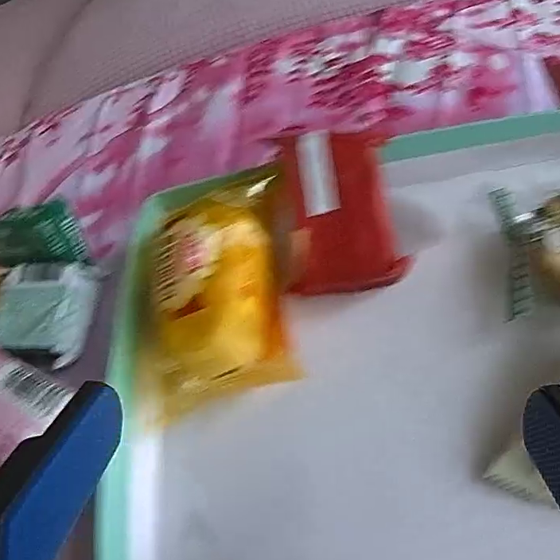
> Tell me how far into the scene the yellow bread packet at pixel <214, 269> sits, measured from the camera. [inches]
7.2 in.
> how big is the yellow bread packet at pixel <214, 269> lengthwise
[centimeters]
8.1 cm.
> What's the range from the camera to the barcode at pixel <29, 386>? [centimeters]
18.6 cm.
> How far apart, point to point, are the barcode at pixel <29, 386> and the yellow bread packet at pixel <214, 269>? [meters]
0.106 m.
